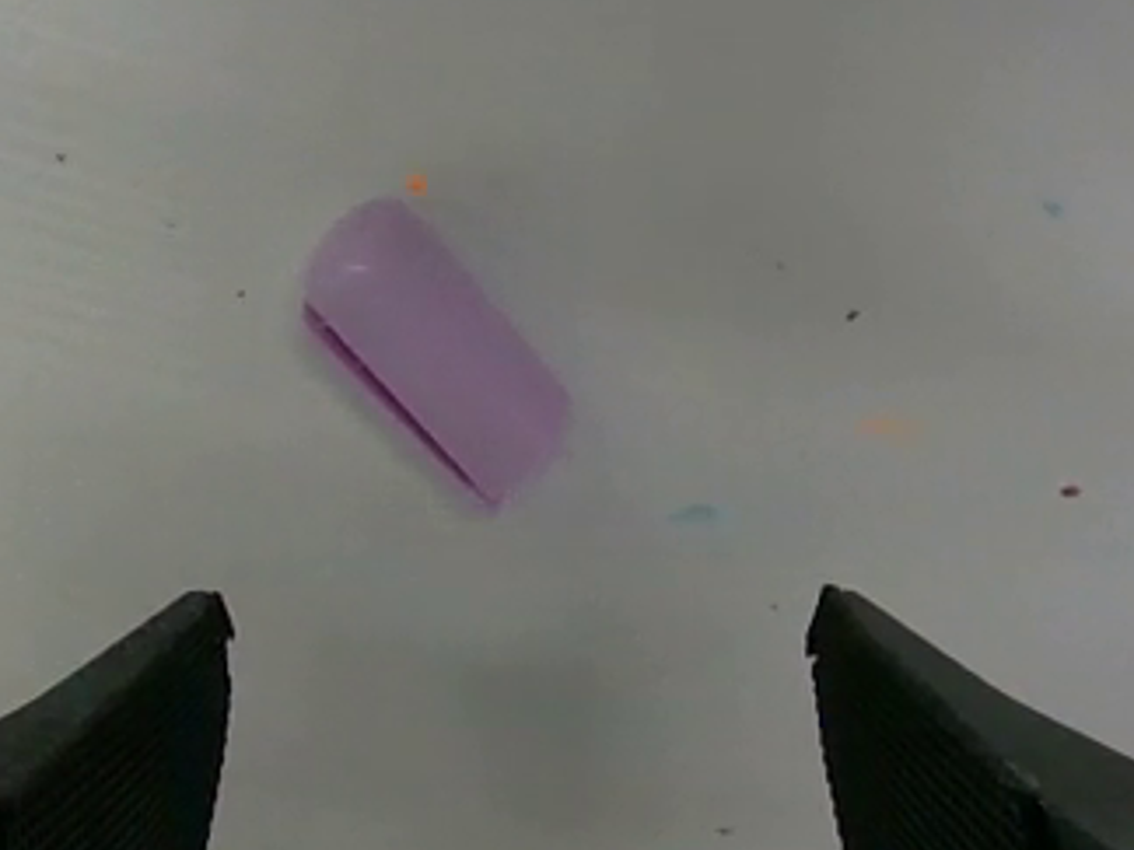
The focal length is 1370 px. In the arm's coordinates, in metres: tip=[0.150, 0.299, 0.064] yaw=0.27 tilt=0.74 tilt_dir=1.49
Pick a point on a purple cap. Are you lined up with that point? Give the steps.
Purple cap: at (393, 306)
Where the gripper would land if lowered straight down: (404, 528)
Gap right in the image ≈ -0.005 m
Gap up in the image ≈ 0.034 m
Image right, in the arm's axes = (cos(yaw), sin(yaw)) = (cos(0.27), sin(0.27)) = (0.964, 0.267)
Image up, in the arm's axes = (-sin(yaw), cos(yaw)) = (-0.267, 0.964)
Move = gap right × image right + gap up × image up = -0.005 × (0.964, 0.267) + 0.034 × (-0.267, 0.964) = (-0.014, 0.031) m
Goal = tip + move = (0.150, 0.299) + (-0.014, 0.031) = (0.136, 0.330) m
Length of the move = √((-0.014)² + 0.031²) = 0.034 m
Lined up (within 0.02 m)? 0.034 ≥ 0.02, so no
